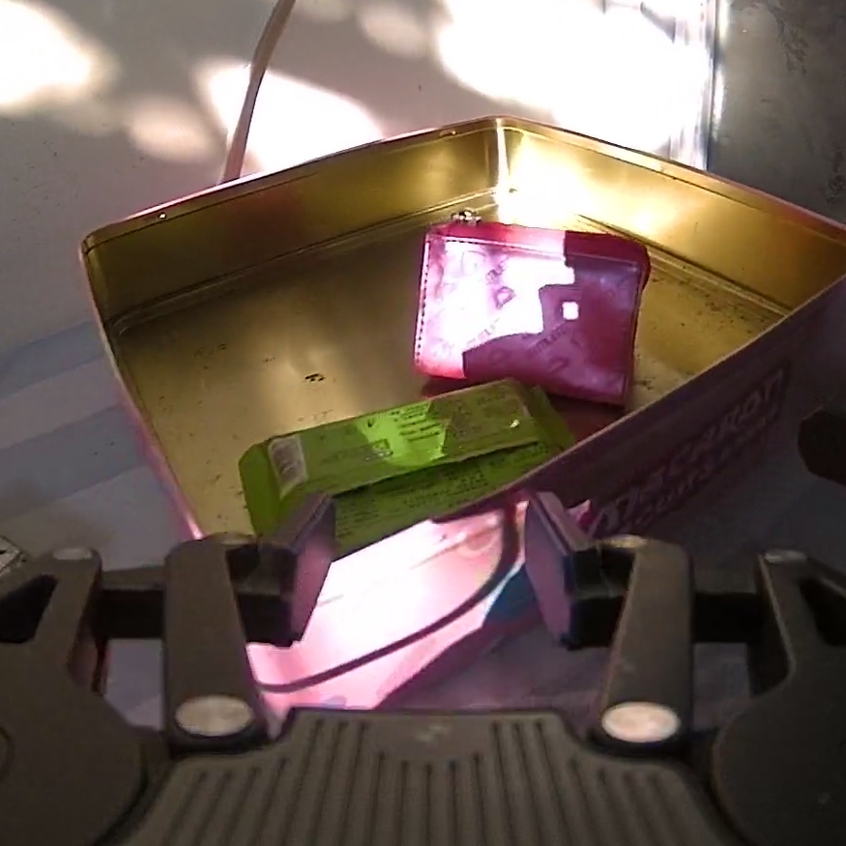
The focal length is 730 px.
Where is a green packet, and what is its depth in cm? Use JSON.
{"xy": [397, 468], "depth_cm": 25.3}
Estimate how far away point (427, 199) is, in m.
0.504
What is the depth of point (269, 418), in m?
0.332
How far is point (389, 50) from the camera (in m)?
0.508
